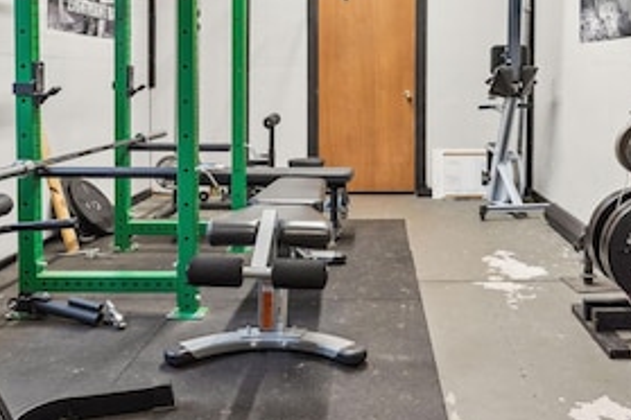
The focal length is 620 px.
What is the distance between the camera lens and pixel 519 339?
104 inches

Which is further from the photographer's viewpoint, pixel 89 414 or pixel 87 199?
pixel 87 199

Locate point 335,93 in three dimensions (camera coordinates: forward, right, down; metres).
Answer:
(5.77, 0.20, -1.11)

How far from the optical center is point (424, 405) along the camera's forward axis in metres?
2.17

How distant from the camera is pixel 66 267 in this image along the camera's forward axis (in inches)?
144

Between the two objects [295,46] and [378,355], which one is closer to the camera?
[378,355]

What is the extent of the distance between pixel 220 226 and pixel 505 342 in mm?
1249

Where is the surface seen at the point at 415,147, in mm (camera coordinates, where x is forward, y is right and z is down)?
(5703, 936, -595)

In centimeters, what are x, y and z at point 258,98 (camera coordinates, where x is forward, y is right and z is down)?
(575, -51, -106)

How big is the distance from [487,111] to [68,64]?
137 inches

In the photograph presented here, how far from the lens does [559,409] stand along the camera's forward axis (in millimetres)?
2115

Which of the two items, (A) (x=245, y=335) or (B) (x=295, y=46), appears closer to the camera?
(A) (x=245, y=335)

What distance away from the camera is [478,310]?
2.97 meters

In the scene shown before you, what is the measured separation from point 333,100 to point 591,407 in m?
4.10

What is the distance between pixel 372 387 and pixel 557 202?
2975 mm

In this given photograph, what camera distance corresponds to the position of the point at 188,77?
2.66 meters

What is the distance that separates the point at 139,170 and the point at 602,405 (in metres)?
2.16

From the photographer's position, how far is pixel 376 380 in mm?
2340

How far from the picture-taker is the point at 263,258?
7.56 ft

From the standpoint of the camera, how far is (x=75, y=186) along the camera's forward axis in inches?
159

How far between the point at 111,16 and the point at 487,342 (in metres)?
3.72

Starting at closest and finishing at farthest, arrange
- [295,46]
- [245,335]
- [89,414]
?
[89,414] → [245,335] → [295,46]

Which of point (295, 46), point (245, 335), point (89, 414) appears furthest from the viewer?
point (295, 46)
